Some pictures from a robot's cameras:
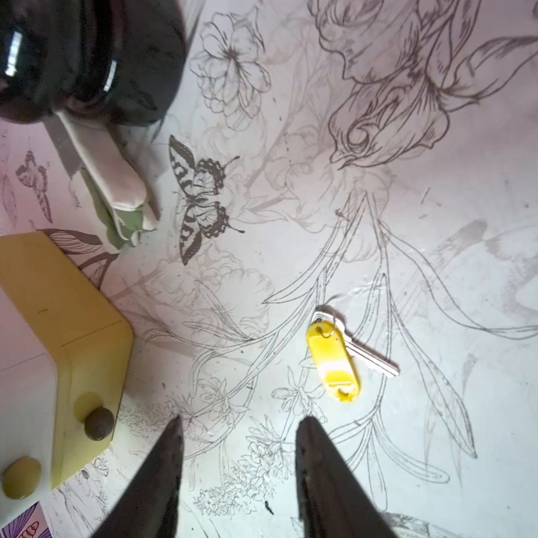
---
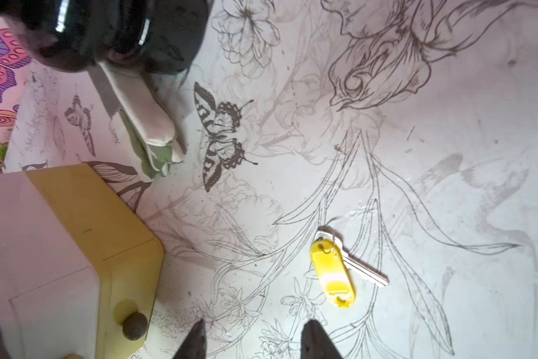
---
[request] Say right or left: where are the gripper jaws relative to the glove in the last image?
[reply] right
